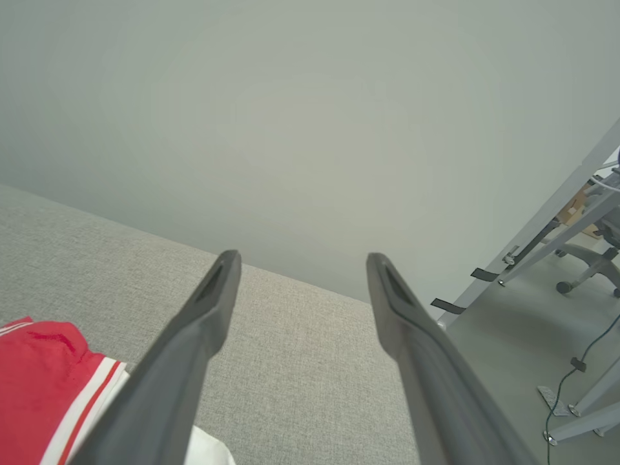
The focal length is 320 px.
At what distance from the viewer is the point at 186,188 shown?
538mm

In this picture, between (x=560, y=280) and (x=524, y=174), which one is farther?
(x=560, y=280)

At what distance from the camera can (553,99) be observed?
0.409 meters

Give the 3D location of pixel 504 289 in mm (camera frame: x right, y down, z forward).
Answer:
(938, 274, 1576)

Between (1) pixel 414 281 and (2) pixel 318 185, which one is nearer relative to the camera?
(2) pixel 318 185

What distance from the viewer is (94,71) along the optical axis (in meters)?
0.445

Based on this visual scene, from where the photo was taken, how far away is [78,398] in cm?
19.0

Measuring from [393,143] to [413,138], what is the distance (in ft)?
0.090

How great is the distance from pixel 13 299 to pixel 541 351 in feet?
5.207

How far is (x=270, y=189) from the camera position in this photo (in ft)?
1.712

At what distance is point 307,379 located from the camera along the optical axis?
0.970ft

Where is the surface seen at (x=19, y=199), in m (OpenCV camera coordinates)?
(-0.336, -0.038, 0.337)

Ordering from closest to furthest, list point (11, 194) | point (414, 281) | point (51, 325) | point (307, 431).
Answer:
1. point (51, 325)
2. point (307, 431)
3. point (11, 194)
4. point (414, 281)

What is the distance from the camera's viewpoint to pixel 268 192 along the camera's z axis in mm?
525

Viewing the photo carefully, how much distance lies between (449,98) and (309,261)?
0.341 meters

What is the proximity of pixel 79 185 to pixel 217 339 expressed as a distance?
63.6cm

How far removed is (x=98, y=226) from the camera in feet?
1.163

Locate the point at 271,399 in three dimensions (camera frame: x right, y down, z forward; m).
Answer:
(-0.032, 0.141, 0.264)

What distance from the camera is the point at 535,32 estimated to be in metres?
0.374

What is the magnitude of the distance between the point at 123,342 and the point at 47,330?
0.056 m

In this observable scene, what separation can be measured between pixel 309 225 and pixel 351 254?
0.096 m

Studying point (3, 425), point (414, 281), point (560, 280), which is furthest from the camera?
point (560, 280)

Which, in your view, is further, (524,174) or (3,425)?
(524,174)
